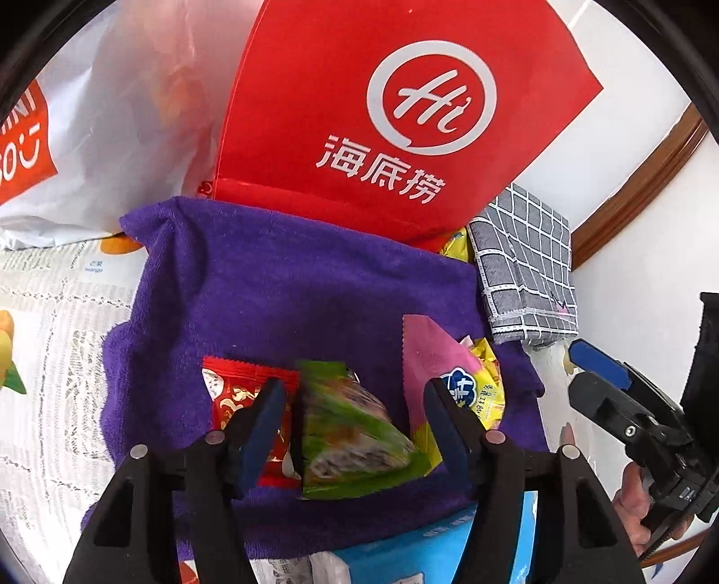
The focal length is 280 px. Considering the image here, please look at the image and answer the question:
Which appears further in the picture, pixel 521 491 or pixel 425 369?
pixel 425 369

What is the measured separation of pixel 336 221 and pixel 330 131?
7.9 cm

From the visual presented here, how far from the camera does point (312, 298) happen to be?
20.2 cm

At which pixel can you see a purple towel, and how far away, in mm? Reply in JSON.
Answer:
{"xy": [292, 292], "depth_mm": 196}

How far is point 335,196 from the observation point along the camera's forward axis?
19.1 cm

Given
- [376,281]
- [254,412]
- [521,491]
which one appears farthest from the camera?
[376,281]

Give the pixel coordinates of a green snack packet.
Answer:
(354, 444)

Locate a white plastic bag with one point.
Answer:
[112,134]

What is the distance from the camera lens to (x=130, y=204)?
0.13m

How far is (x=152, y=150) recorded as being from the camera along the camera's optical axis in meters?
0.12

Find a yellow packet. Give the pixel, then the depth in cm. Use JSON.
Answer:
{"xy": [456, 245], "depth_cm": 28.1}

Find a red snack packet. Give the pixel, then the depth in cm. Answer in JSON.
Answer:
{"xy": [234, 395], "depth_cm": 12.6}

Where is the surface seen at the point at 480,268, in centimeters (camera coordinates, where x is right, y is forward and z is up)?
(12.9, 26.0, 4.5)

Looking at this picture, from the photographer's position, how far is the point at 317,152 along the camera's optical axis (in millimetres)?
156

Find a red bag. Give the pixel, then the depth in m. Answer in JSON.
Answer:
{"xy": [382, 112], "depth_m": 0.133}

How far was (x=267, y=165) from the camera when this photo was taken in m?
0.16

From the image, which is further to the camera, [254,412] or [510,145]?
[510,145]

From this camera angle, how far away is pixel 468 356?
161 mm

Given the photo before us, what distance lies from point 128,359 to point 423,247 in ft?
0.83

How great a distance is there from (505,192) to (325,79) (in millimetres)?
312

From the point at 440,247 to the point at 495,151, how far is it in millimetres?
125

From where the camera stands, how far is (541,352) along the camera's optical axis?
13.72 inches

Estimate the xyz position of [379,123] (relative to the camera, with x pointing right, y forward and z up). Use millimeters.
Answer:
(15, 140, 115)
